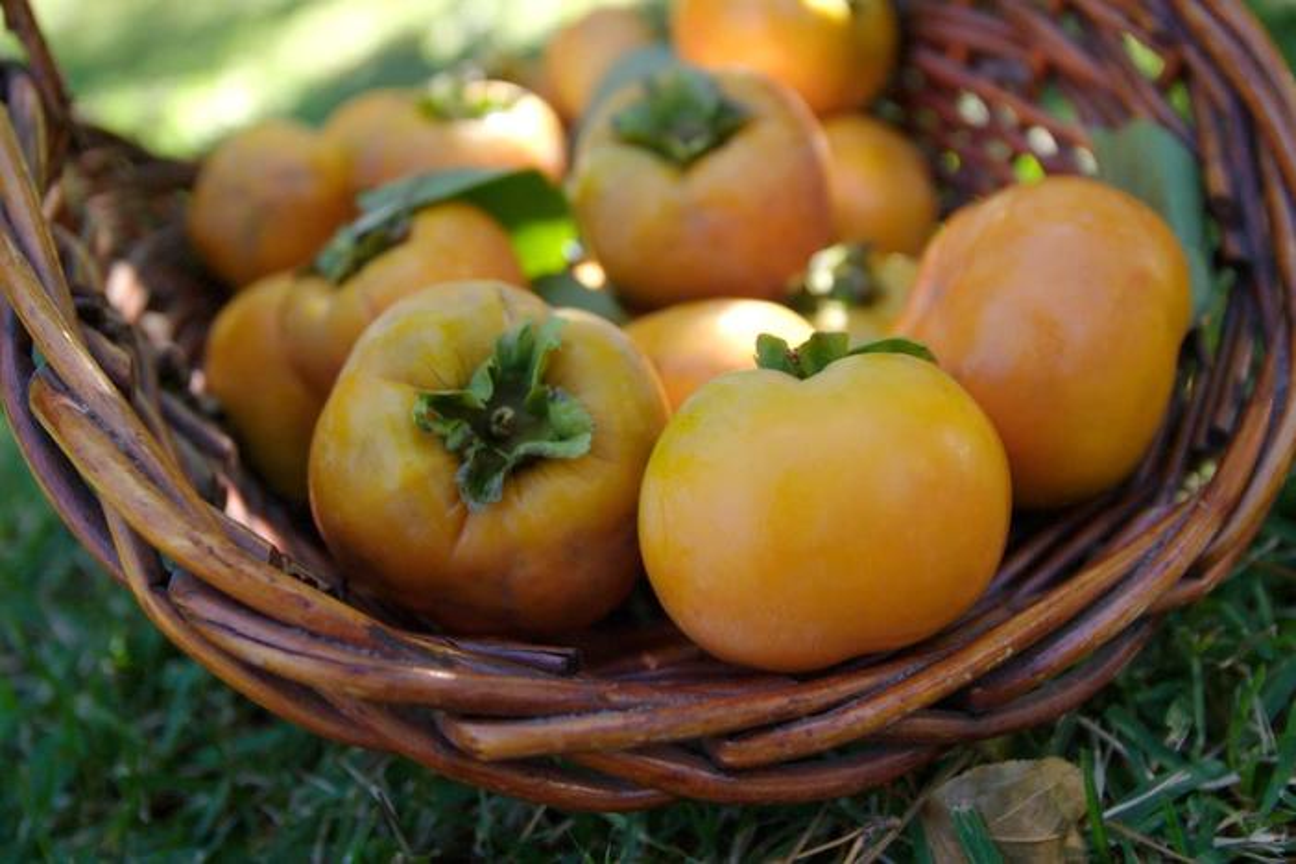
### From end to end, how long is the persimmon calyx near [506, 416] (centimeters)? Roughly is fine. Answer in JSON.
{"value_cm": 4}

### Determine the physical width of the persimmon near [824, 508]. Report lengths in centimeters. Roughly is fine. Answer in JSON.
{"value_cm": 7}

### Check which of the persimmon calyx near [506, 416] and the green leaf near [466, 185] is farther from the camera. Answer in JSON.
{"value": "green leaf"}

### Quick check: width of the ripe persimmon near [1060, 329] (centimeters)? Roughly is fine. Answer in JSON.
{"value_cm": 7}

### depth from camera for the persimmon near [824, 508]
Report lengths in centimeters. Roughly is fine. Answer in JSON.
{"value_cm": 38}

